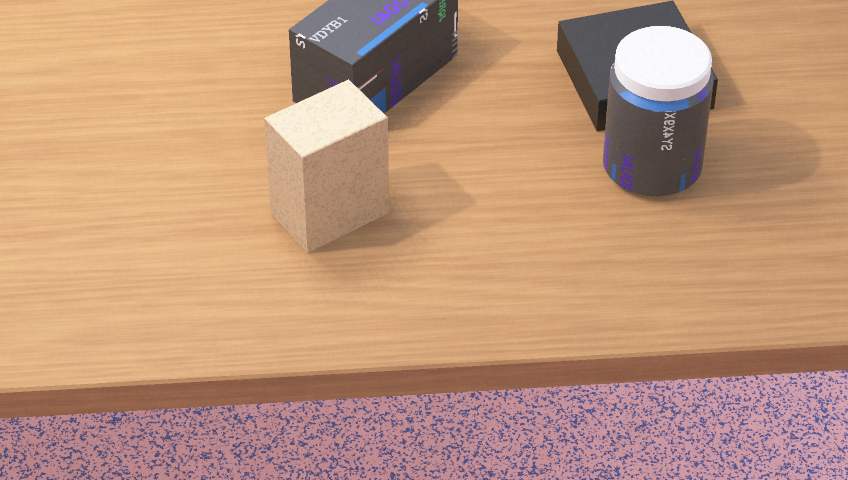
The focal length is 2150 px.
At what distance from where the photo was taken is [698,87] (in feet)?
4.846

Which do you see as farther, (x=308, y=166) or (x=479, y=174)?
(x=479, y=174)

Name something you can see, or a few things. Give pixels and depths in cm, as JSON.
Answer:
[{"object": "box", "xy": [328, 165], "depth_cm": 145.8}]

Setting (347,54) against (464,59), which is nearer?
(347,54)

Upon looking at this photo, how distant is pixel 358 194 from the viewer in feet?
4.912

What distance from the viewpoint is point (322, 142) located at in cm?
144.7

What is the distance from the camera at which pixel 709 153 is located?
1.575m

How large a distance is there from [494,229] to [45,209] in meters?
0.320

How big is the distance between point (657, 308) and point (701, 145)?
0.432ft

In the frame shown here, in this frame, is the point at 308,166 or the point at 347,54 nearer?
the point at 308,166

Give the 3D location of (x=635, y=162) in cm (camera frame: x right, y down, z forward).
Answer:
(14.9, -5.5, 151.7)

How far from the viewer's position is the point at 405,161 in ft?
5.148

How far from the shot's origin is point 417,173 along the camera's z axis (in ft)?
5.119

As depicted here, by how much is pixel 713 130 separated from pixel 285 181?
0.332 metres

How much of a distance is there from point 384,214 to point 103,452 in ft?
2.402

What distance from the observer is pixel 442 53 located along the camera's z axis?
64.20 inches

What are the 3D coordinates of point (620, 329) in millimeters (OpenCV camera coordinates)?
(133, 60, 1454)

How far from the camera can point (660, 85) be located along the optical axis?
146.7cm
